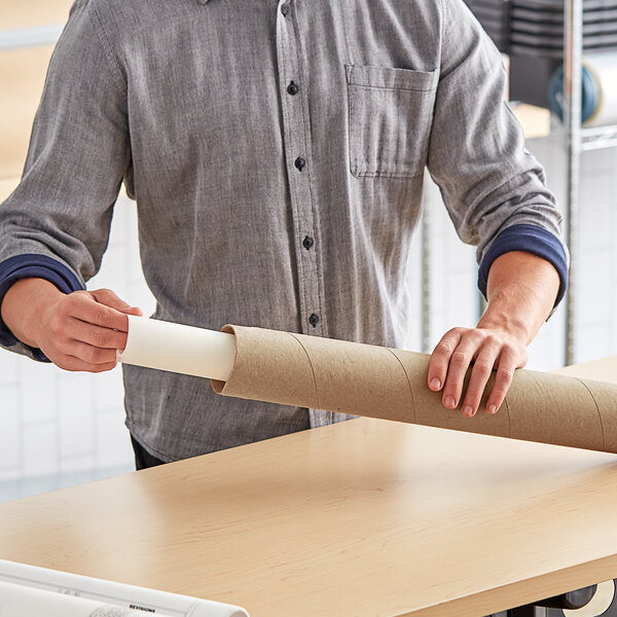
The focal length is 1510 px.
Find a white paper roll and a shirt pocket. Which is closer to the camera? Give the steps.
White paper roll: at (179, 349), depth: about 164.9 cm
Shirt pocket: at (389, 119), depth: about 199.3 cm
Comparison: 164.9 < 199.3
Closer: white paper roll
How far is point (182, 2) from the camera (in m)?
1.91
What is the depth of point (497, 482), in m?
1.74
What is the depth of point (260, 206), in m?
1.93
